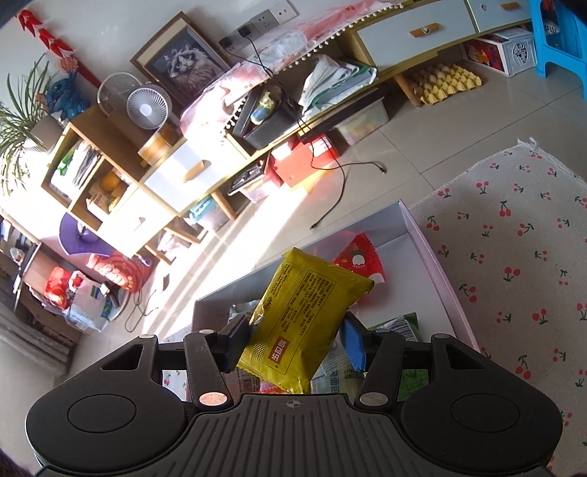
Tell me the distance between the yellow packet at [306, 315] and pixel [114, 323]. I need it in inches. Round it. Digits only. -> 68
Distance between pixel [510, 120] and pixel [343, 68] please
I need it in inches. Round it. Digits only. -> 23
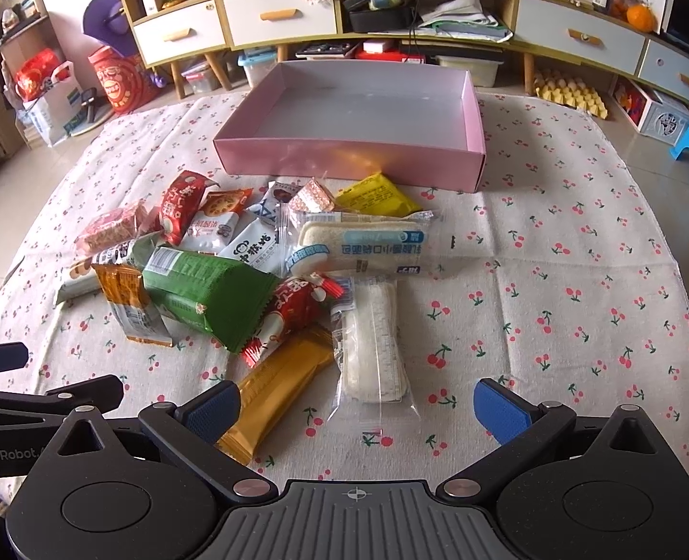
Tell me the distance between pixel [573, 486] and the golden bar at [279, 387]. I need it in inches. Round it. Digits only. -> 7
Distance between pixel [84, 310] and pixel [637, 422] please
I need it in inches. Round it. Digits only. -> 15
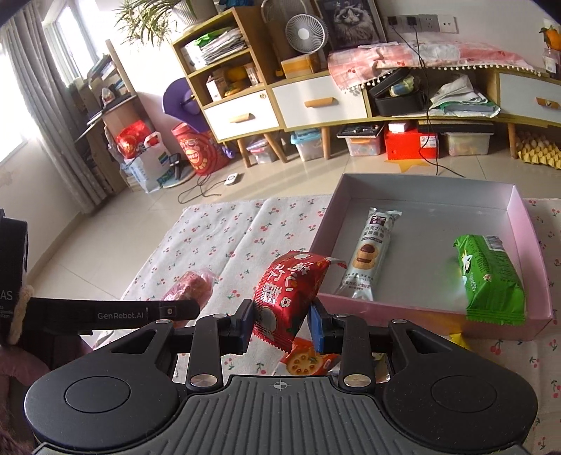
Tell me the distance between the orange cracker packet at [305, 360] and the pink box at [413, 309]. I need it in inches. Round it. Digits only. -> 4
Distance between the red snack packet at [285, 290] and pixel [219, 277] please
I need it in inches. Round it. Digits only. -> 10
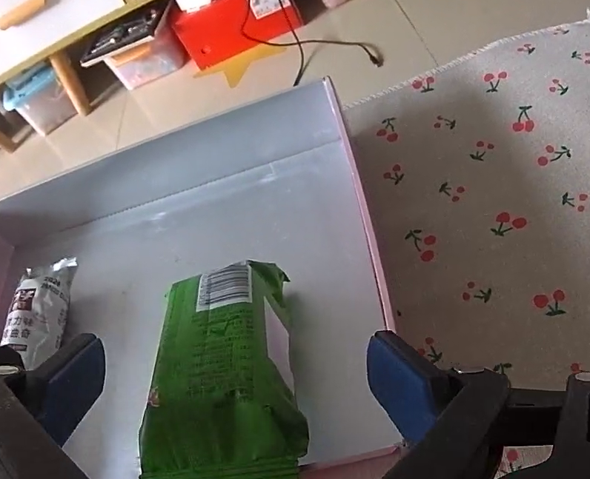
Tell me the distance between pixel [73, 327] and pixel [14, 428]. I need it in inches. Round it. Digits only. -> 9
Distance between pixel [482, 322] and the green snack bag at [228, 366] please
I need it in inches. Round it. Digits only. -> 4
